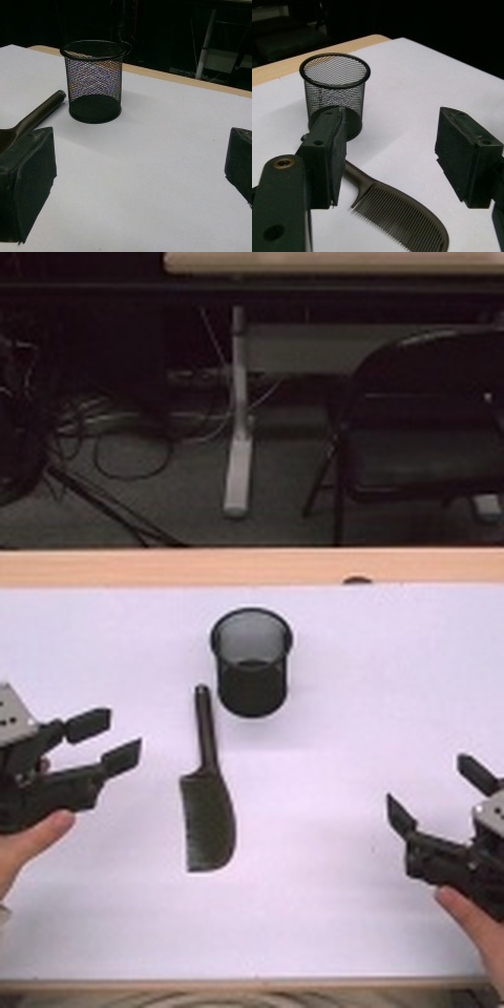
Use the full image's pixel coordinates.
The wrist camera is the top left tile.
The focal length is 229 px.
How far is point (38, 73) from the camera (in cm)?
47.9
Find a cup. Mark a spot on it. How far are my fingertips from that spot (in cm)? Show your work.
Where the fingertips would meet: at (138, 142), depth ≈ 11.2 cm
Cup: at (94, 79), depth ≈ 29.5 cm
Forward = object depth − fingertip depth = 29.5 − 11.2 = 18.3 cm
Right of the fingertips ≈ -4.1 cm
Down from the fingertips ≈ -6.9 cm
Total distance = √(forward² + right² + down²) = √(18.3² + (-4.1)² + (-6.9)²) = 20.0 cm
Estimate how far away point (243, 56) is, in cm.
88.1
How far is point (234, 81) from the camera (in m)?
0.980
